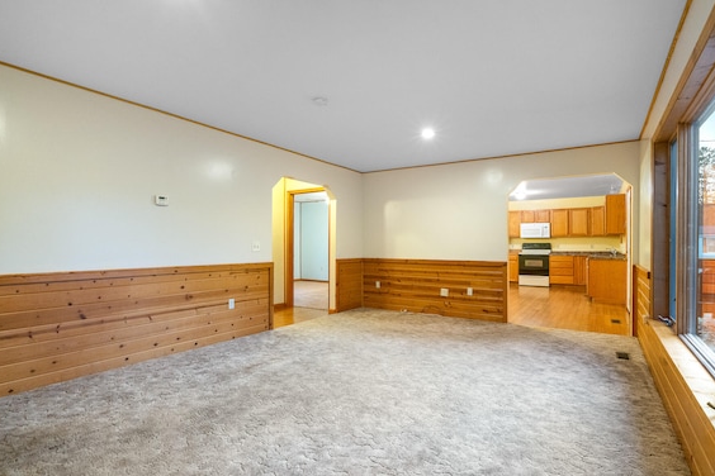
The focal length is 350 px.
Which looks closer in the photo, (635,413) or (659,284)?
(635,413)

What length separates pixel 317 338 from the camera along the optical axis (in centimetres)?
418

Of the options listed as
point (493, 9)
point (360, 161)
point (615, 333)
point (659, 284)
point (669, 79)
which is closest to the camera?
point (493, 9)

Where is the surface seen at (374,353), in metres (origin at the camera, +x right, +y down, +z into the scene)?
(0.18, 1.18, 3.55)

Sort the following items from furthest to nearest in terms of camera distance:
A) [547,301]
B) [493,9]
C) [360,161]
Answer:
[547,301], [360,161], [493,9]

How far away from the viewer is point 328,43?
2.31m

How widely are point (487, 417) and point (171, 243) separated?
3.27 metres

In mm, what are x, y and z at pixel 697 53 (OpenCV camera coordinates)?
(1682, -910, 1669)

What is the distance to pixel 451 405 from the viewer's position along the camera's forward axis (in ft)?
7.83

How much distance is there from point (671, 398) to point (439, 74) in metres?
2.68

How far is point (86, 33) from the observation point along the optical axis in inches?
89.8

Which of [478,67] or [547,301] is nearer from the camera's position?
[478,67]

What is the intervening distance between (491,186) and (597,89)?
2.37m

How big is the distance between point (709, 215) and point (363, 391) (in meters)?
2.54

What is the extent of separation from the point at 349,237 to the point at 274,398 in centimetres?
380

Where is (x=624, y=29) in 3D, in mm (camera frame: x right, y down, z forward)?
(1611, -1256, 2057)

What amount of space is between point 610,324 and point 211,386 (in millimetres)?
5049

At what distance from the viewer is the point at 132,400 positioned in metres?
2.55

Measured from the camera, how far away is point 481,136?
13.7ft

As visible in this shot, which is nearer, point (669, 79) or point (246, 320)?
point (669, 79)

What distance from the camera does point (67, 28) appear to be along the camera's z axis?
2.23 m

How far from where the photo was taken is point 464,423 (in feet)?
7.04

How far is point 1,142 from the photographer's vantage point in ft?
8.78
